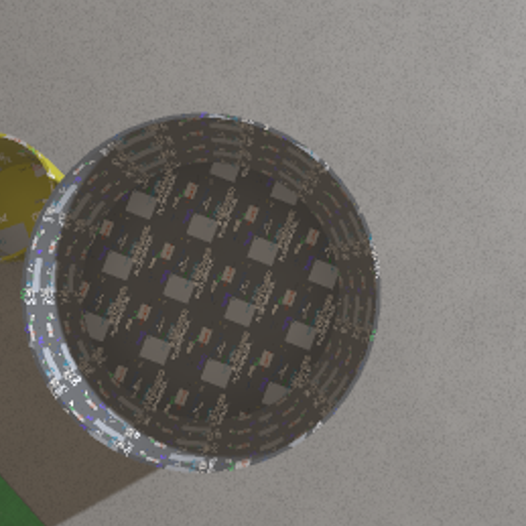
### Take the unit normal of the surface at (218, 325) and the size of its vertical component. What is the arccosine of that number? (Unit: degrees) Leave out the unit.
0

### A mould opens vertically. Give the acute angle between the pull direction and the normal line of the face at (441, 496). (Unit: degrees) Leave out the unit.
0

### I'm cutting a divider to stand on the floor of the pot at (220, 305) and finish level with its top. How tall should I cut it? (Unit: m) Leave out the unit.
0.184

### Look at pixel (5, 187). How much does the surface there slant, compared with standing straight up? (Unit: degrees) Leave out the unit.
89

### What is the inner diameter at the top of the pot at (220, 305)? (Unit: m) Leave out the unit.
0.231

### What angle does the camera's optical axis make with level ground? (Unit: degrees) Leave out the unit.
88

